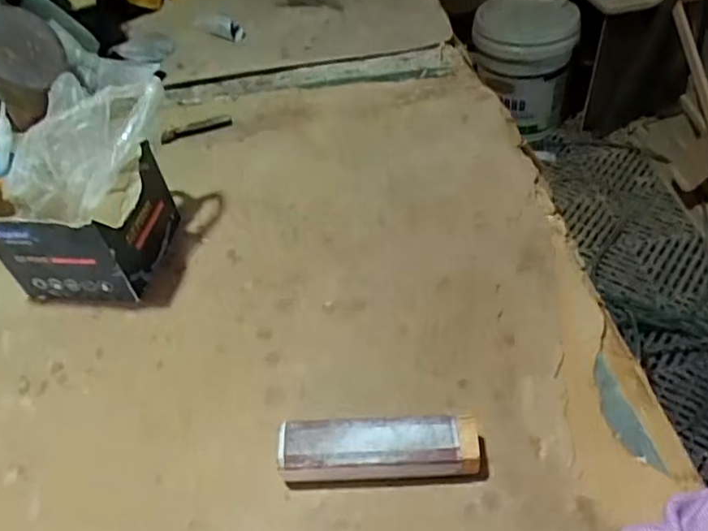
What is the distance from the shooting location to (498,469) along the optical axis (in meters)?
0.488

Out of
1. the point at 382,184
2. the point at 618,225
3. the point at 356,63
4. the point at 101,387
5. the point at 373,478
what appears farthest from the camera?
the point at 618,225

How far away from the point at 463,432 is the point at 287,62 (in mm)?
671

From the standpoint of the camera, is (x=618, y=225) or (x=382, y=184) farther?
(x=618, y=225)

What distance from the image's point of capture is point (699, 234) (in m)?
1.658

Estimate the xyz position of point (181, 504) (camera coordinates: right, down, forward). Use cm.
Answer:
(-13.6, 18.9, 49.1)

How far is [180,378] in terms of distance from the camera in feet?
1.868

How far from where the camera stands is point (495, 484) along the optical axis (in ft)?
1.579

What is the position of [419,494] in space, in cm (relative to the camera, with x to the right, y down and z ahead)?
(5.2, 18.0, 48.3)

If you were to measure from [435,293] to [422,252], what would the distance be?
0.183ft

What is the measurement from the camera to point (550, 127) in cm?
201.2

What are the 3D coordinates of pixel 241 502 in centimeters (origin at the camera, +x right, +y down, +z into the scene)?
(-8.8, 18.7, 48.8)

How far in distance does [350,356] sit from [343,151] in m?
0.280

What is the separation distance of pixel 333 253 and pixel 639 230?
4.238ft

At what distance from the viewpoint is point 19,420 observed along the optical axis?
563mm

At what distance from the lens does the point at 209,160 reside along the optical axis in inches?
30.39

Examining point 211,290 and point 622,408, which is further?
point 211,290

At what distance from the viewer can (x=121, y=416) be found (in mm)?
549

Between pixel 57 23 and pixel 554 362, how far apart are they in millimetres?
780

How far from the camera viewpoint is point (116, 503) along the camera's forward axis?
500mm

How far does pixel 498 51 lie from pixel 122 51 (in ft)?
3.771

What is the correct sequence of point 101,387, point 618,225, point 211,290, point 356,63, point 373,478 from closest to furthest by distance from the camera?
1. point 373,478
2. point 101,387
3. point 211,290
4. point 356,63
5. point 618,225

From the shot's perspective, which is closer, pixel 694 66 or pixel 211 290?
pixel 211 290
